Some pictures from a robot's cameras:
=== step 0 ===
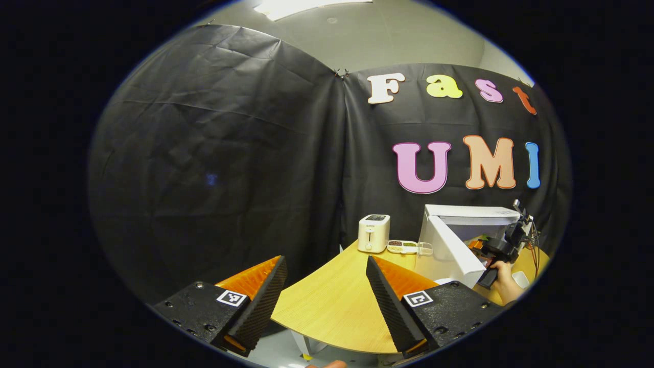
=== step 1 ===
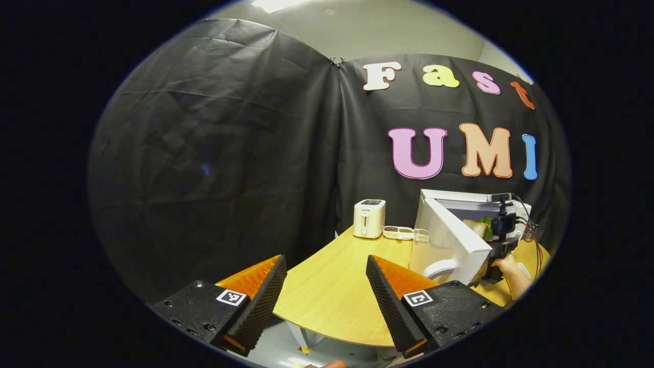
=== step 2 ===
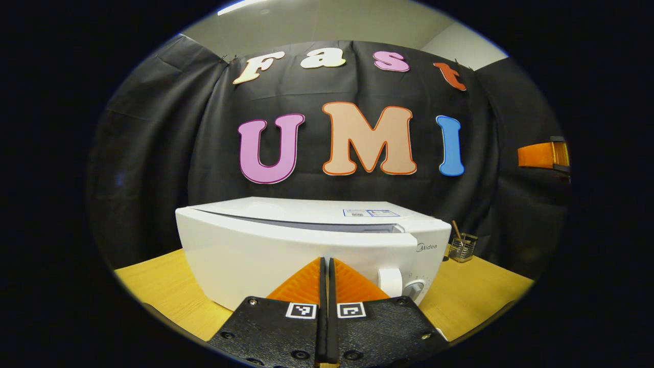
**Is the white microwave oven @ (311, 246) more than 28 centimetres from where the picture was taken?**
no

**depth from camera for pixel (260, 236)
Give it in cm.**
13.9 centimetres

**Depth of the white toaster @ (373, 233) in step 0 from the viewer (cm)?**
63.1 centimetres

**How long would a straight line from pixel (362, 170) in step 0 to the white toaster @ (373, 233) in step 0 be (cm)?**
43.1 centimetres

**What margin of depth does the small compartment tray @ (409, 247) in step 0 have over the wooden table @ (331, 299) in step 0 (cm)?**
31.0 centimetres

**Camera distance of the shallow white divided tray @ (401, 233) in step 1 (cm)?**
65.8 centimetres

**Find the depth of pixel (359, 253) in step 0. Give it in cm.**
62.0 centimetres

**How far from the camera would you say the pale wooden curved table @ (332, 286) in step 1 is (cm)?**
32.6 centimetres

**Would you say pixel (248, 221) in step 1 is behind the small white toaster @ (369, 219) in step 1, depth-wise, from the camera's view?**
no

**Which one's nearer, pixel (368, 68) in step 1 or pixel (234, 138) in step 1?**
pixel (234, 138) in step 1

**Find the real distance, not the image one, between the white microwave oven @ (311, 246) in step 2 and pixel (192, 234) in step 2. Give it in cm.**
16.0 centimetres

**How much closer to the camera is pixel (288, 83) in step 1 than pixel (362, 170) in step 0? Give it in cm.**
33.0 centimetres

